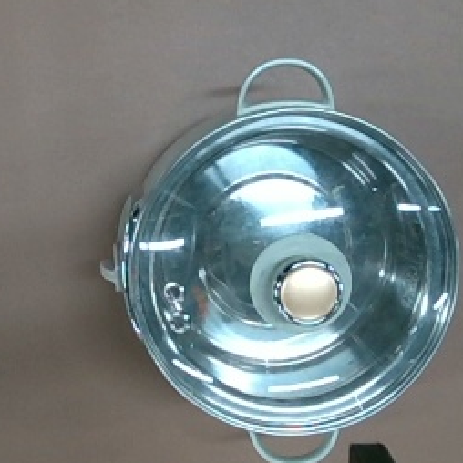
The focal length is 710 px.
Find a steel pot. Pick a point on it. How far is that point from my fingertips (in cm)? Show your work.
Where the fingertips would meet: at (142, 458), depth ≈ 16.4 cm
Steel pot: at (283, 267), depth ≈ 46.8 cm
Forward = object depth - fingertip depth = 46.8 - 16.4 = 30.4 cm
Right of the fingertips ≈ 7.4 cm
Down from the fingertips ≈ -1.6 cm
Distance = √(forward² + right² + down²) = √(30.4² + 7.4² + (-1.6)²) = 31.3 cm
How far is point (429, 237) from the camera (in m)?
0.531
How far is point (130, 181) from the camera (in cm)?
63.3
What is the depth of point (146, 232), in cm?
53.4
